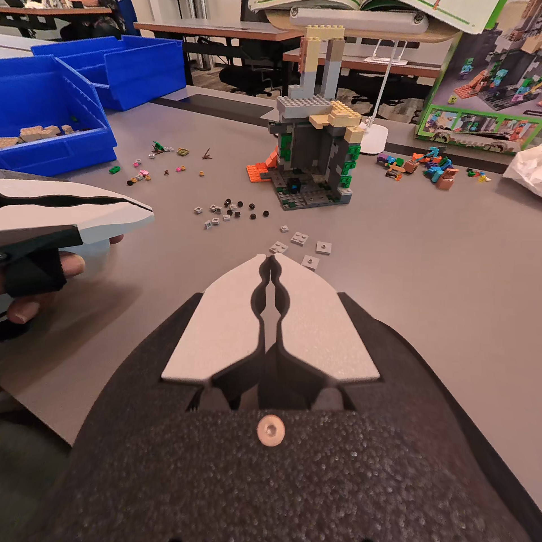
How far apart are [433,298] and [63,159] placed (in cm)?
51.8

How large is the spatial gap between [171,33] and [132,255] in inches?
94.82

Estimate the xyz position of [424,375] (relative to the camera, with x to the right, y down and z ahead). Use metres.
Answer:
(0.044, 0.030, 0.065)

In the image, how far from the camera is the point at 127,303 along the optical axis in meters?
0.21

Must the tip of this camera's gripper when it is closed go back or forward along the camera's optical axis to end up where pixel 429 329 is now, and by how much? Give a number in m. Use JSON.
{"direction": "forward", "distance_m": 0.057}

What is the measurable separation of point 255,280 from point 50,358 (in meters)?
0.19

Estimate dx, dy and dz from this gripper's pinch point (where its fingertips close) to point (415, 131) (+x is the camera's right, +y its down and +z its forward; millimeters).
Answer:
(318, -299, 357)

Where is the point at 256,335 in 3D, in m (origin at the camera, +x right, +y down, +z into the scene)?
(-0.005, 0.022, 0.076)

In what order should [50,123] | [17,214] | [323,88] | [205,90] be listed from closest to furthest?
[17,214], [323,88], [50,123], [205,90]

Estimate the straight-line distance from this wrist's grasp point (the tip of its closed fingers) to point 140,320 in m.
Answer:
0.14

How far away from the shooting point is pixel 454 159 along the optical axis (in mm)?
425

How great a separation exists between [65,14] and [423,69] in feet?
10.39

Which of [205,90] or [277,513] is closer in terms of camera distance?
[277,513]

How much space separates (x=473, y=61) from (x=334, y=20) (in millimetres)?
252

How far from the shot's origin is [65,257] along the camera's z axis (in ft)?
0.49

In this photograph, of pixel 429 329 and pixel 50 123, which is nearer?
pixel 429 329

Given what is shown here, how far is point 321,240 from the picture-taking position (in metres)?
0.27

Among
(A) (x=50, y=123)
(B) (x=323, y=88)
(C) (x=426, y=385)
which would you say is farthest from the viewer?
(A) (x=50, y=123)

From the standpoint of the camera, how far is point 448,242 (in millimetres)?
275

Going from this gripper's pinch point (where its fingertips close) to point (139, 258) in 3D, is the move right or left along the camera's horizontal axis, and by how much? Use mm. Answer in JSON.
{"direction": "left", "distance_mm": 143}

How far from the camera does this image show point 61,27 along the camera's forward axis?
256.2 centimetres

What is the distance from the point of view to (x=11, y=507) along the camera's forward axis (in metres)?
0.11

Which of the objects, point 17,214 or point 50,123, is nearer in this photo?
point 17,214

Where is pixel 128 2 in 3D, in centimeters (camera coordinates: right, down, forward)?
(-169.3, -319.9, 270.8)

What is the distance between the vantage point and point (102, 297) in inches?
8.44

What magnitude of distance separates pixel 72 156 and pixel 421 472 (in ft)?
1.61

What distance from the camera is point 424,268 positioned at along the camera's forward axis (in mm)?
247
